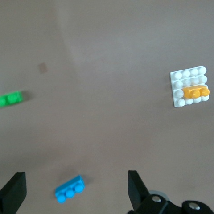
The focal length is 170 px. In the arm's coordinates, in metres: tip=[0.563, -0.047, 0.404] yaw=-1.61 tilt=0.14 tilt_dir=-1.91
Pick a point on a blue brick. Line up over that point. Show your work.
Blue brick: pixel (70, 189)
Spot straight below the gripper: (69, 112)
Gap right in the image ≈ -0.006 m
Gap up in the image ≈ -0.246 m
Image right, in the arm's axes = (cos(yaw), sin(yaw)) = (cos(-1.61), sin(-1.61)) = (-0.039, -0.999)
Image up, in the arm's axes = (-sin(yaw), cos(yaw)) = (0.999, -0.039)
Move = gap right × image right + gap up × image up = -0.006 × (-0.039, -0.999) + (-0.246) × (0.999, -0.039) = (-0.246, 0.016) m
Goal = tip + move = (0.563, -0.047) + (-0.246, 0.016) = (0.317, -0.031) m
Length of the move = √((-0.246)² + 0.016²) = 0.247 m
Already lined up (within 0.02 m)? 0.247 ≥ 0.02, so no
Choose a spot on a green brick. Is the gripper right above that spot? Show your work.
Green brick: pixel (8, 99)
Spot straight below the gripper: (69, 112)
Gap right in the image ≈ -0.173 m
Gap up in the image ≈ 0.051 m
Image right, in the arm's axes = (cos(yaw), sin(yaw)) = (cos(-1.61), sin(-1.61)) = (-0.039, -0.999)
Image up, in the arm's axes = (-sin(yaw), cos(yaw)) = (0.999, -0.039)
Move = gap right × image right + gap up × image up = -0.173 × (-0.039, -0.999) + 0.051 × (0.999, -0.039) = (0.058, 0.171) m
Goal = tip + move = (0.563, -0.047) + (0.058, 0.171) = (0.621, 0.124) m
Length of the move = √(0.058² + 0.171²) = 0.181 m
Lined up (within 0.02 m)? 0.181 ≥ 0.02, so no
